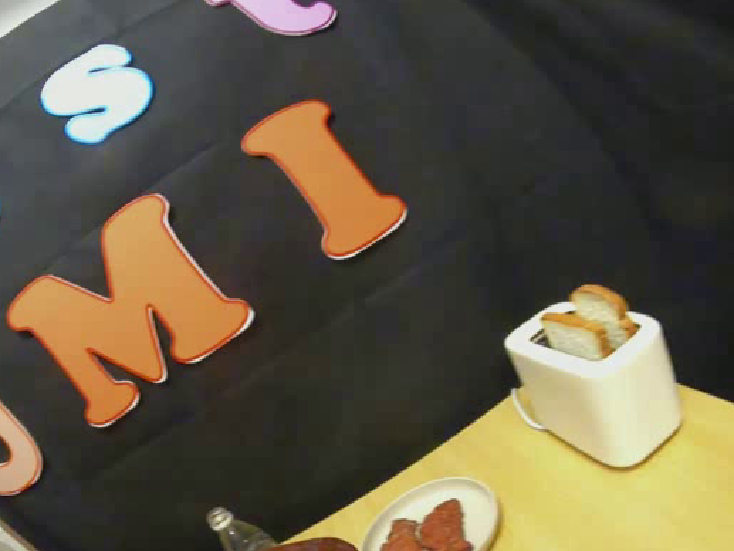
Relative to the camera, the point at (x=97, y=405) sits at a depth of 67 centimeters.
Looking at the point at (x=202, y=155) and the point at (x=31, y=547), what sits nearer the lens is the point at (x=31, y=547).
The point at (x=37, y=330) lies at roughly 65 centimeters from the camera.
